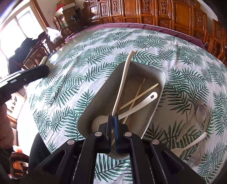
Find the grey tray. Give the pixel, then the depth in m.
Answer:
(147,113), 0.191 m

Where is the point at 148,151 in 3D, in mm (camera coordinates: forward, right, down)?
(65, 33, 52)

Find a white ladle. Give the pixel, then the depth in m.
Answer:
(139, 104), 0.190 m

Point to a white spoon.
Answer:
(190, 144)

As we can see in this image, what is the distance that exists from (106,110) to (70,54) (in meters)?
0.440

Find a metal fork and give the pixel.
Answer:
(191, 161)

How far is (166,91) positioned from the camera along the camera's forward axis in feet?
0.677

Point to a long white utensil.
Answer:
(124,79)

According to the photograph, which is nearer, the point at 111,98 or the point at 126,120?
the point at 126,120

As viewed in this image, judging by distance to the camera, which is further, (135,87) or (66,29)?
(66,29)

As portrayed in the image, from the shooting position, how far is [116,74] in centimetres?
21.6

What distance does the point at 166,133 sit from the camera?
0.157 m

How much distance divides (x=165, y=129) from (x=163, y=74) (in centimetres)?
12.5

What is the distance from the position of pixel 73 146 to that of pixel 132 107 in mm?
168

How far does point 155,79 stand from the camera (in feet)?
0.686

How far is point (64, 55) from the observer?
1.559ft

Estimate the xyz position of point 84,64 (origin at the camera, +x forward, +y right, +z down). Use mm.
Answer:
(351, -126, -138)

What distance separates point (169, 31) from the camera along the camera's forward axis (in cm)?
60.7

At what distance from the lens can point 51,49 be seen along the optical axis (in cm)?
111.7

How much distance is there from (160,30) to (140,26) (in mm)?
256

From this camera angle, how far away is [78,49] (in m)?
0.452

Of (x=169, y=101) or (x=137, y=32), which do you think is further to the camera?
(x=137, y=32)
